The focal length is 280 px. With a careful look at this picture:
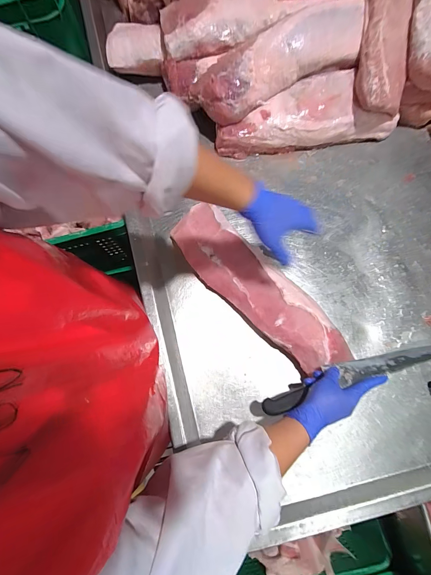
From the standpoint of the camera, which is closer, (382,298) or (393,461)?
(393,461)

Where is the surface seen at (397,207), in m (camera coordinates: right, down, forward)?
(0.436, -0.184, 0.685)

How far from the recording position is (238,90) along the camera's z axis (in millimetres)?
657

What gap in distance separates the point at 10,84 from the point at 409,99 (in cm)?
86.8

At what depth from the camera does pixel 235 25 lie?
0.70 m

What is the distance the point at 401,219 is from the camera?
674 mm

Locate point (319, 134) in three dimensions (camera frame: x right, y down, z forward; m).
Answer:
(0.250, -0.357, 0.705)

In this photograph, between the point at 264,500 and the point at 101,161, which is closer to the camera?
the point at 101,161

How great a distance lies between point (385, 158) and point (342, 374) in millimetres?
575

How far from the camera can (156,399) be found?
13.82 inches

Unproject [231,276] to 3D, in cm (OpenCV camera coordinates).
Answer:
(3.4, -1.8, 57.5)

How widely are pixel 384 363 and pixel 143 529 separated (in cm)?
45.9

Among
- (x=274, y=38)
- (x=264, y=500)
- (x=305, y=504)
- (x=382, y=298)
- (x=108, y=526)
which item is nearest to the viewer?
(x=108, y=526)

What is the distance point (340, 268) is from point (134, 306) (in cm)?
46.1

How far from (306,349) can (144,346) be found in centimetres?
31.7

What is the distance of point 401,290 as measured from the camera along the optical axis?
61.5 centimetres

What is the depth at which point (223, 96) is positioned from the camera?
25.60 inches

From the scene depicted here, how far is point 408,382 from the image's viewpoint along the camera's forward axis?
54.8 cm

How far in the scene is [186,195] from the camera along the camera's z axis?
393mm

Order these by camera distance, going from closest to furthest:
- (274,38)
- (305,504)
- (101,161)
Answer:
(101,161)
(305,504)
(274,38)

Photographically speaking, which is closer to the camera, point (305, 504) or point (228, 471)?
point (228, 471)

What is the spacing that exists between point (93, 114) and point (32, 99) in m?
0.05

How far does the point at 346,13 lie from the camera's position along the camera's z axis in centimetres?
67.6
